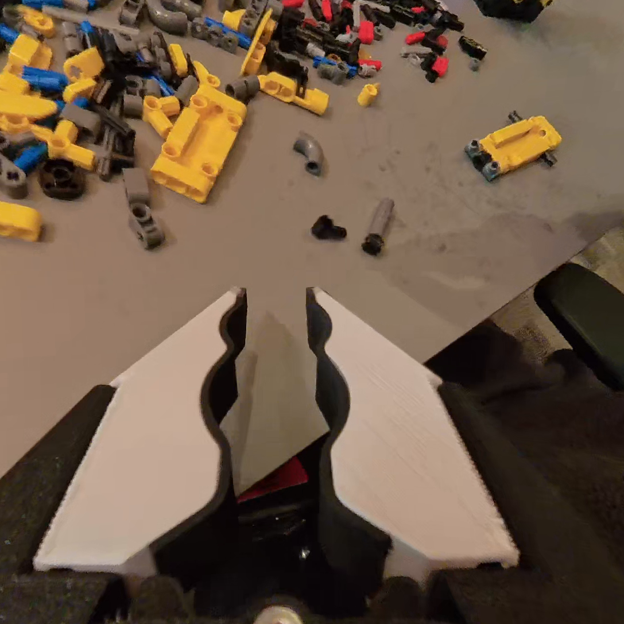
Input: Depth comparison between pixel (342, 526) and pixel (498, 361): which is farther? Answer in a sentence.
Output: Of pixel (342, 526) and pixel (498, 361), the more remote from the camera is pixel (498, 361).
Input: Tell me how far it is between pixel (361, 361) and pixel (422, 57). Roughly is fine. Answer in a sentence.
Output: A straight line from pixel (361, 361) to pixel (422, 57) would be 27 centimeters long.
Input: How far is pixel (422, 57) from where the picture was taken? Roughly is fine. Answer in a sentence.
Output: The depth of pixel (422, 57) is 30 centimeters.
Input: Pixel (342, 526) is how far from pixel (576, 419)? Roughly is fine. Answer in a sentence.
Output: Pixel (576, 419) and pixel (342, 526) are 21 centimeters apart.
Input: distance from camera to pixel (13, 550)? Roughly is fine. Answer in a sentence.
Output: The camera sees pixel (13, 550) at a depth of 6 centimeters.
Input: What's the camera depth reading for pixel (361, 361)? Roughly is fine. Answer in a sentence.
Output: The camera is separated from pixel (361, 361) by 10 centimeters.
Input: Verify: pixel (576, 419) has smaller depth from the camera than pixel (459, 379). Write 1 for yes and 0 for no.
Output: 1
